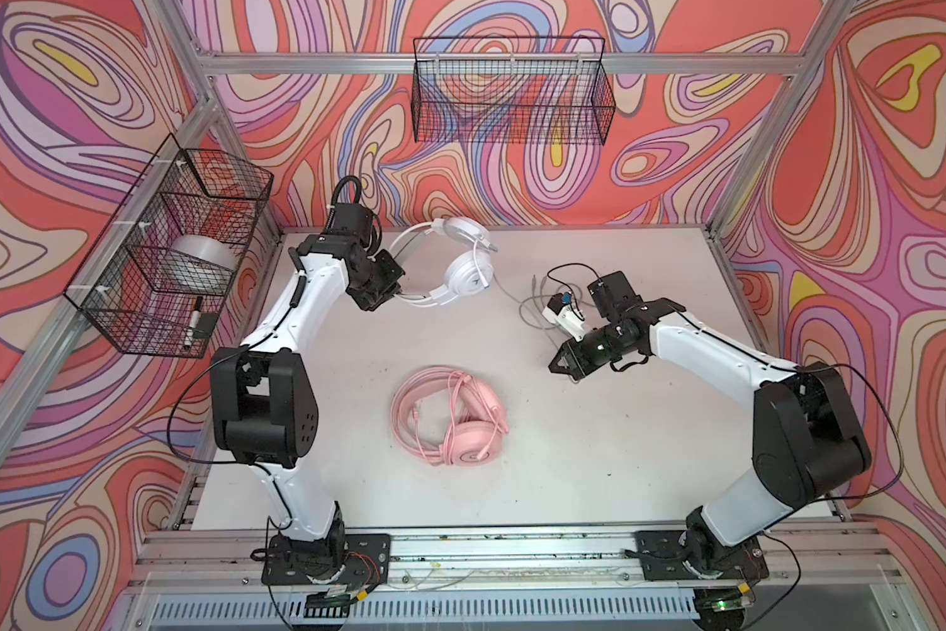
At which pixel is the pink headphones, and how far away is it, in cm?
(475, 434), 79.1 cm
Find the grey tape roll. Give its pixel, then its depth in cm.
(202, 264), 70.7 cm
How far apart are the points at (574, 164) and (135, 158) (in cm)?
89.8
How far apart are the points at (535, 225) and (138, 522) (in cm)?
104.4
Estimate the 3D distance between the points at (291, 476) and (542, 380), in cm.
55.4
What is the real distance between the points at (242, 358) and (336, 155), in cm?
72.5
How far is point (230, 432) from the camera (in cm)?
48.7
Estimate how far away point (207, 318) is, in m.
0.74
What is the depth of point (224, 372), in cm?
47.4
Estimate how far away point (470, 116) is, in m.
1.04
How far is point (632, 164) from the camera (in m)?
1.14
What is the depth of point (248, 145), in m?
1.07
